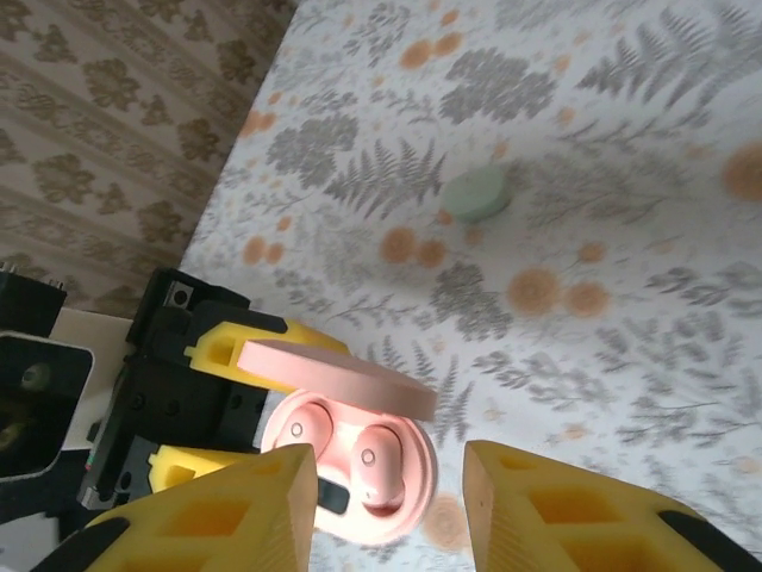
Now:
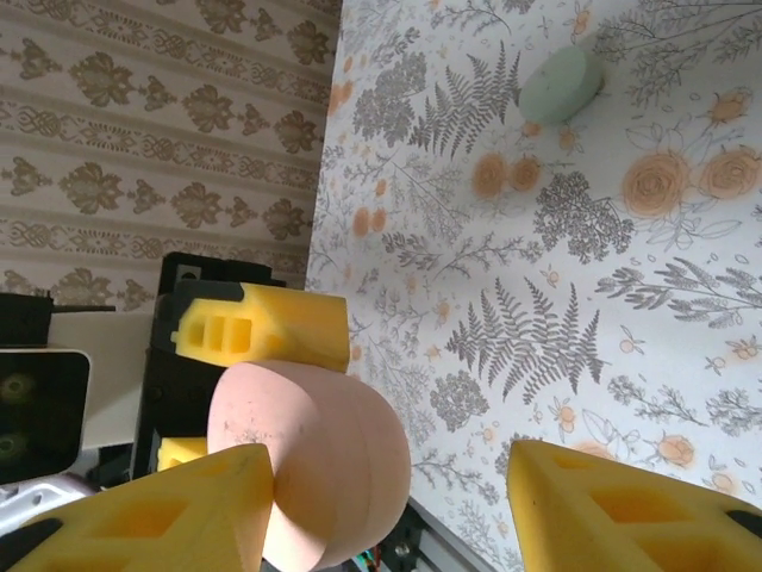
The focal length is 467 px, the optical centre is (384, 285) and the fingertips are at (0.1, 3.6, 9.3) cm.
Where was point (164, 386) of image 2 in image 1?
[145, 396]
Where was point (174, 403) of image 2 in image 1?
[150, 414]
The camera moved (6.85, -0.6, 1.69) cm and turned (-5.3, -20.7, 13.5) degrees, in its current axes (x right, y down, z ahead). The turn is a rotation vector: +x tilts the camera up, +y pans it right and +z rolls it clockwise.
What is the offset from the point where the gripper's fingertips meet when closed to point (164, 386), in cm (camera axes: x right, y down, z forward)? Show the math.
Same point in image 1: (145, 396)
Lens distortion: small
Corrected for the turn = (145, 396) rotated by (5.3, 20.7, -13.5) degrees = (356, 371)
Shift in x = 356 − 164 = 192 px
Pixels from centre = 356 − 384 = -28 px
Depth = (focal length × move right − pixels from centre × move ahead) ÷ shift = (467 × 6.85 − (-28) × 1.69) ÷ 192 = (3198.95 − (-47.32)) ÷ 192 = 3246.27 ÷ 192 = 16.9 cm
Right of the camera = (x − centre x) × depth ÷ focal length = (164 − 384) × 16.9 ÷ 467 = -8.0 cm
Down from the camera = (y − centre y) × depth ÷ focal length = (386 − 285) × 16.9 ÷ 467 = 3.7 cm
Offset = (right, down, depth) − fingertips = (-8.0, 3.7, 16.9) − (0.1, 3.6, 9.3) = (-8.1, 0.1, 7.6) cm
Between the fingers? no
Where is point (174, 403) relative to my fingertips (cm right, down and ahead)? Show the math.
Same point in image 1: (150, 414)
Lens distortion: small
Corrected for the turn = (150, 414) rotated by (5.3, 20.7, -13.5) degrees = (364, 385)
Shift in x = 364 − 174 = 190 px
Pixels from centre = 364 − 384 = -20 px
Depth = (focal length × move right − pixels from centre × move ahead) ÷ shift = (467 × 6.85 − (-20) × 1.69) ÷ 190 = (3198.95 − (-33.8)) ÷ 190 = 3232.75 ÷ 190 = 17.0 cm
Right of the camera = (x − centre x) × depth ÷ focal length = (174 − 384) × 17.0 ÷ 467 = -7.6 cm
Down from the camera = (y − centre y) × depth ÷ focal length = (403 − 285) × 17.0 ÷ 467 = 4.3 cm
Offset = (right, down, depth) − fingertips = (-7.6, 4.3, 17.0) − (0.1, 3.6, 9.3) = (-7.7, 0.7, 7.7) cm
Between the fingers? no
